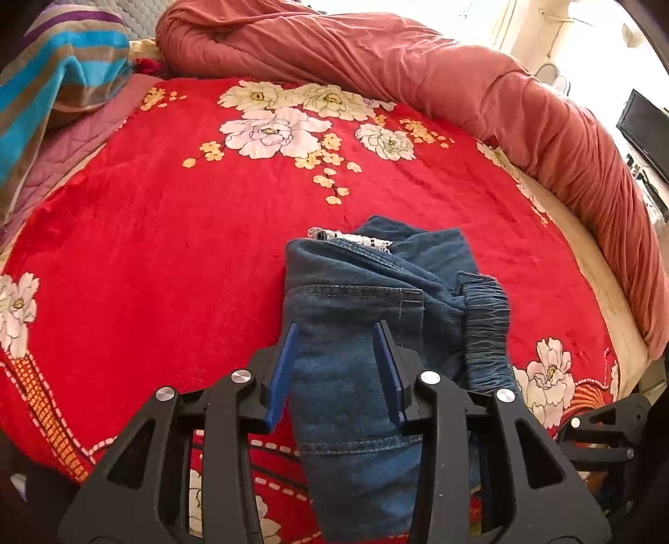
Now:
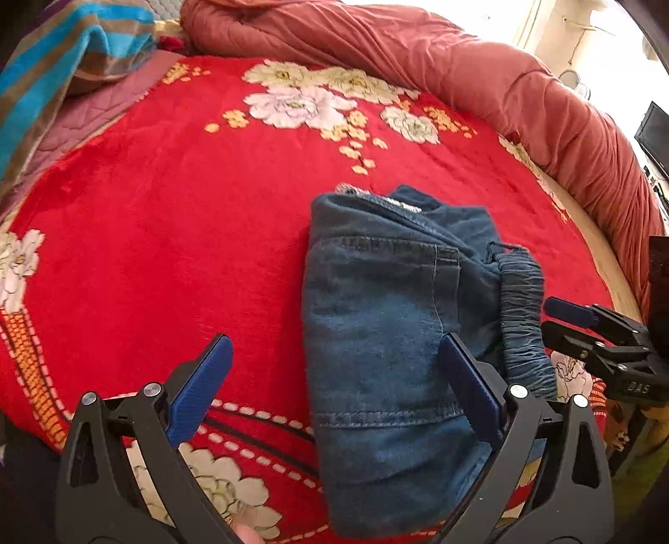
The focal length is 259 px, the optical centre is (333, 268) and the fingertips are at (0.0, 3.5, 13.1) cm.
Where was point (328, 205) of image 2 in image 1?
[300, 253]
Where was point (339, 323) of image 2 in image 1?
[314, 365]
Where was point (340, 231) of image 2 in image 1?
[311, 279]
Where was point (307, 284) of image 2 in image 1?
[285, 330]
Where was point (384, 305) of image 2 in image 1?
[354, 347]
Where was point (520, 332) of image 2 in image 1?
[484, 362]
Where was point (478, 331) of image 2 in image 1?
[444, 363]
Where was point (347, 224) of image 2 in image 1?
[317, 272]
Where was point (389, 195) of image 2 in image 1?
[361, 229]
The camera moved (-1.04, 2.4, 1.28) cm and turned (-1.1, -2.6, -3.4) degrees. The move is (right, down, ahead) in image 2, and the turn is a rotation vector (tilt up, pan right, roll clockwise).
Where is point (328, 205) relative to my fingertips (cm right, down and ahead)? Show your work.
In image 1: (300, 253)
Lens distortion: small
Without the rotation = (300, 253) rotated by (1.1, 2.6, 3.4) degrees = (313, 247)
Disparity in y = 247 - 205 = 42 px
Pixels from centre = 247 - 268 = -21 px
Depth = (focal length * move down - pixels from centre * move ahead) / disparity = (259 * 2.4 - (-21) * 1.28) / 42 = (621.6 - (-26.88)) / 42 = 648.48 / 42 = 15.4 cm
Right of the camera = (x - centre x) * depth / focal length = (328 - 333) * 15.4 / 259 = -0.3 cm
Down from the camera = (y - centre y) * depth / focal length = (205 - 268) * 15.4 / 259 = -3.7 cm
Offset = (right, down, depth) - fingertips = (-0.3, -3.7, 15.4) - (0.0, 3.5, 13.1) = (-0.3, -7.2, 2.3) cm
Between the fingers? no
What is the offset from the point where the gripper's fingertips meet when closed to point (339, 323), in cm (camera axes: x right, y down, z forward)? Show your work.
In image 1: (314, 365)
Lens distortion: too large to triangulate
Depth by eye ~ 12.1 cm
Right of the camera = (x - centre x) * depth / focal length = (339 - 333) * 12.1 / 259 = 0.3 cm
Down from the camera = (y - centre y) * depth / focal length = (323 - 268) * 12.1 / 259 = 2.6 cm
Offset = (right, down, depth) - fingertips = (0.3, 2.6, 12.1) - (0.0, 3.5, 13.1) = (0.3, -0.9, -1.0) cm
Between the fingers? maybe
